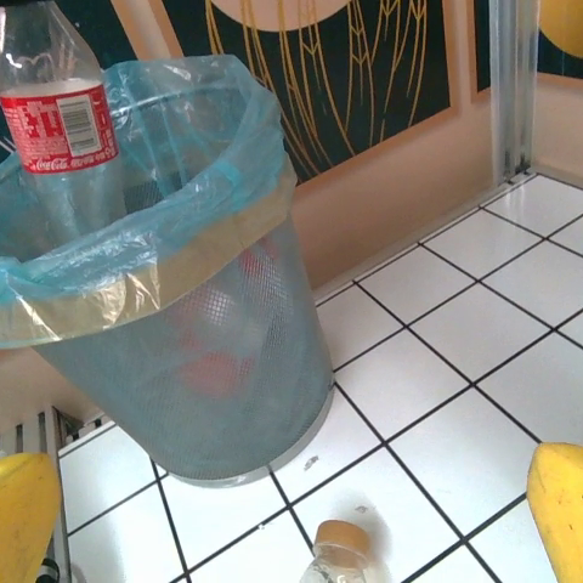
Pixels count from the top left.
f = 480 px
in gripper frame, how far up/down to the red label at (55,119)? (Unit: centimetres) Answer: Move 4.1 centimetres up.
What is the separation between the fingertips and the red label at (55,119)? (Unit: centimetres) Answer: approx 26.5 centimetres
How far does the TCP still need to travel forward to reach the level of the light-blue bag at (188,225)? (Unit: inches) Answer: Roughly 6.8 inches.
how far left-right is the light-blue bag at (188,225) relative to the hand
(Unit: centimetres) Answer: Estimate: 5.0 centimetres to the left.
